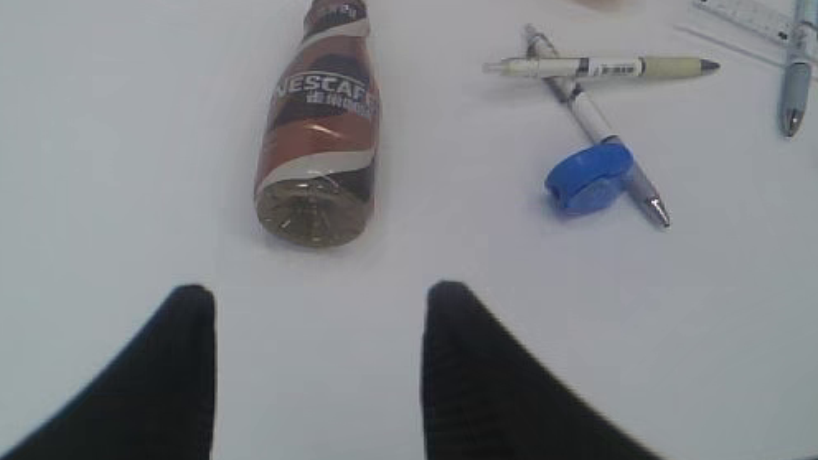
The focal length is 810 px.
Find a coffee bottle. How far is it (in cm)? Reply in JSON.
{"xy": [319, 116], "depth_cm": 38.6}
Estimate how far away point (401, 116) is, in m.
0.460
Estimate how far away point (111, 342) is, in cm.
37.3
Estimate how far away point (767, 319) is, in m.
0.386
